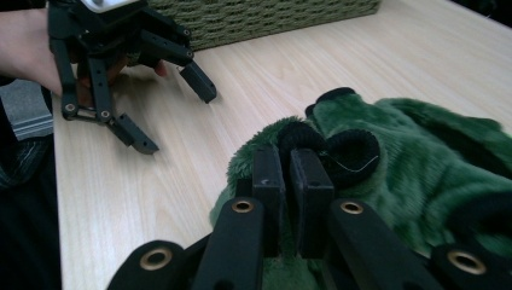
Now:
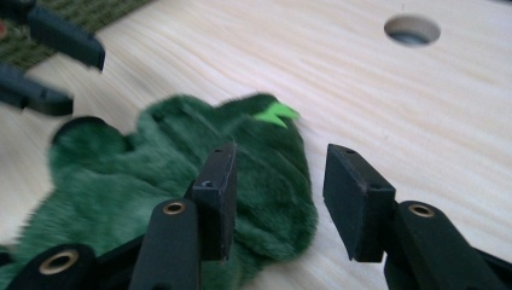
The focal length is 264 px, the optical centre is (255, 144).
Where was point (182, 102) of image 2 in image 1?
[426, 105]
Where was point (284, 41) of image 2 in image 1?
[480, 86]
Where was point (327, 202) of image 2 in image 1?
on the gripper
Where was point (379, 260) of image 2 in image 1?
on the gripper
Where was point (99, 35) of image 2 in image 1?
[308, 31]
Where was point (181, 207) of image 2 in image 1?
on the gripper
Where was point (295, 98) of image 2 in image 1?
hidden
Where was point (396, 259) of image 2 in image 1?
on the gripper
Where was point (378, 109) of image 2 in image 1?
out of view
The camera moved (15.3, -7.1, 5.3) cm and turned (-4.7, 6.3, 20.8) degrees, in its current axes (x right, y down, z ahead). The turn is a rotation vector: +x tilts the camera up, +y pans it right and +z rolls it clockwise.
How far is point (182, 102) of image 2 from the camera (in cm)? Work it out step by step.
Same point in image 1: (426, 105)
Lens distortion: small
With the camera's turn undone = (426, 105) rotated by (4.7, -6.3, -20.8) degrees = (364, 34)
Shift in x = 364 − 182 = 182 px
Pixels from centre = 364 − 255 = 109 px
Depth = (focal length × move right − pixels from centre × move ahead) / shift = (264 × 15.3 − 109 × 5.3) / 182 = (4039.2 − 577.7) / 182 = 3461.5 / 182 = 19.0 cm
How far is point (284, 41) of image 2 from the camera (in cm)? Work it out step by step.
Same point in image 1: (480, 86)
Lens distortion: small
With the camera's turn undone = (480, 86) rotated by (4.7, -6.3, -20.8) degrees = (404, 0)
Shift in x = 404 − 284 = 120 px
Pixels from centre = 404 − 255 = 149 px
Depth = (focal length × move right − pixels from centre × move ahead) / shift = (264 × 15.3 − 149 × 5.3) / 120 = (4039.2 − 789.7) / 120 = 3249.5 / 120 = 27.1 cm
